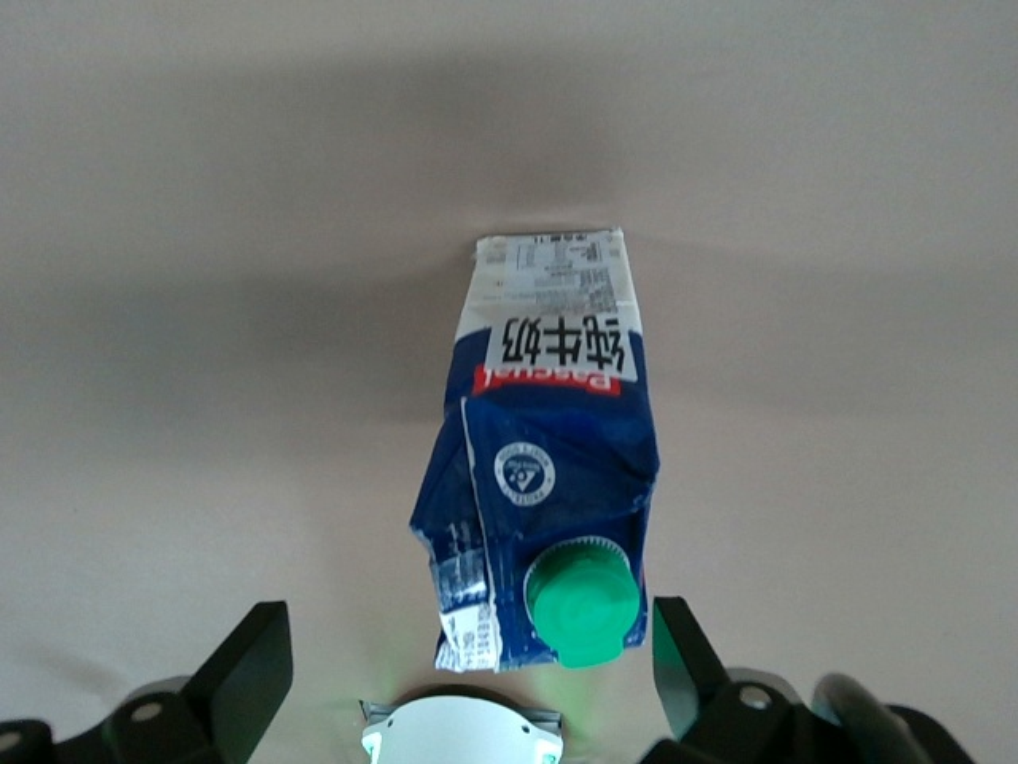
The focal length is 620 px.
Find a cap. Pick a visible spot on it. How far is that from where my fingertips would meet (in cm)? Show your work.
Where the fingertips would meet: pixel (471, 608), depth ~ 16.4 cm
Cap: pixel (581, 588), depth ~ 16.3 cm
Ahead = object depth - fingertip depth = 16.3 - 16.4 = -0.1 cm
Right of the fingertips ~ 2.9 cm
Down from the fingertips ~ -0.6 cm
Total distance = sqrt(ahead**2 + right**2 + down**2) = sqrt((-0.1)**2 + 2.9**2 + (-0.6)**2) = 3.0 cm
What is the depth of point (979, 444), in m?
0.37
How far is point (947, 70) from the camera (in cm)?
26.5
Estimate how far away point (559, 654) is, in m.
0.17
